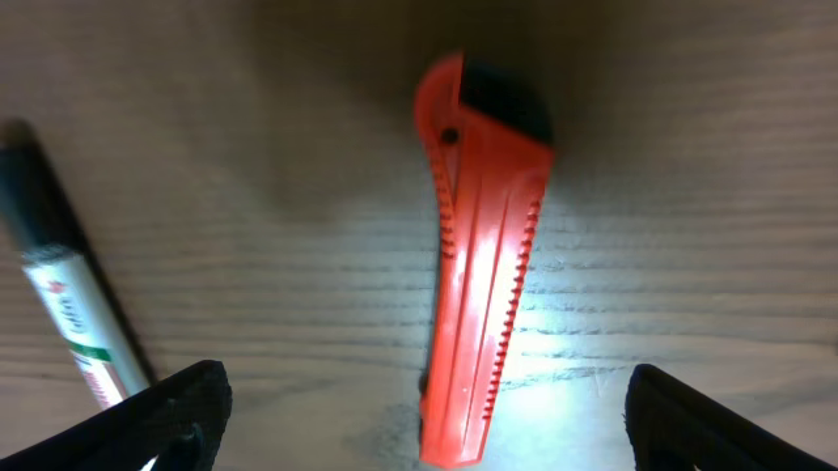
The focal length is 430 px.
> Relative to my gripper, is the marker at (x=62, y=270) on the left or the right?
Left.
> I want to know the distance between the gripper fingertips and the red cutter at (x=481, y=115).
6.8cm.
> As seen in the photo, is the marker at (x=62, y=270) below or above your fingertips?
Above.
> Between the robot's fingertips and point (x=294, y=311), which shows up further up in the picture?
Point (x=294, y=311).
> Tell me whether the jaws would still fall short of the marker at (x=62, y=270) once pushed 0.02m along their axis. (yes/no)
Yes.
